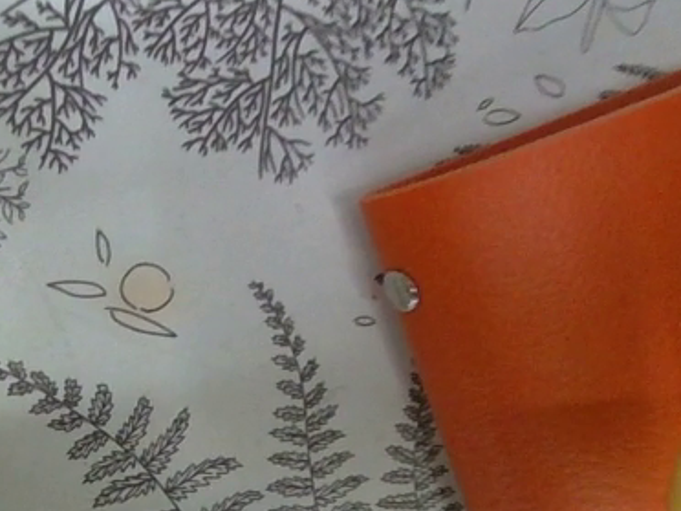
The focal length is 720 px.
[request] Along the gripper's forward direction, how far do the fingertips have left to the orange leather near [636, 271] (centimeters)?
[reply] Close to 1.8 cm.
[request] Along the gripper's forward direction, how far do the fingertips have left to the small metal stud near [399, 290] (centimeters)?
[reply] Close to 2.0 cm.
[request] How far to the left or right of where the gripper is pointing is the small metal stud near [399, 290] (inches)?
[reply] Probably 0.5 in right.
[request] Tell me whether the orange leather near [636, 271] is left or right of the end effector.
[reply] Right.
